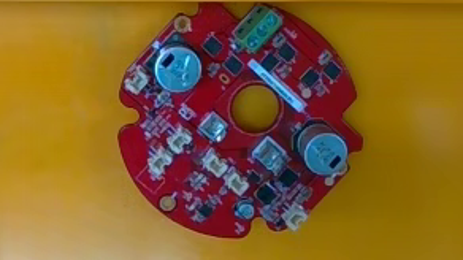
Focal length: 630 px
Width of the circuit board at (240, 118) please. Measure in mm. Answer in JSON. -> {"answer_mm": 91}
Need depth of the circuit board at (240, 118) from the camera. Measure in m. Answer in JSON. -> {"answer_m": 0.244}
